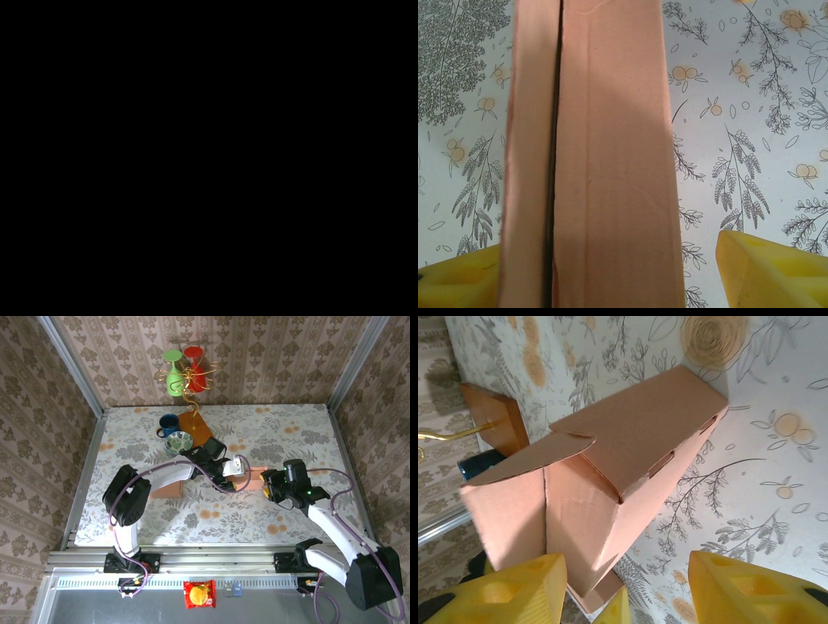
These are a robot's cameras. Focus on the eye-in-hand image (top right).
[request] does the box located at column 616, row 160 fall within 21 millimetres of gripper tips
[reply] no
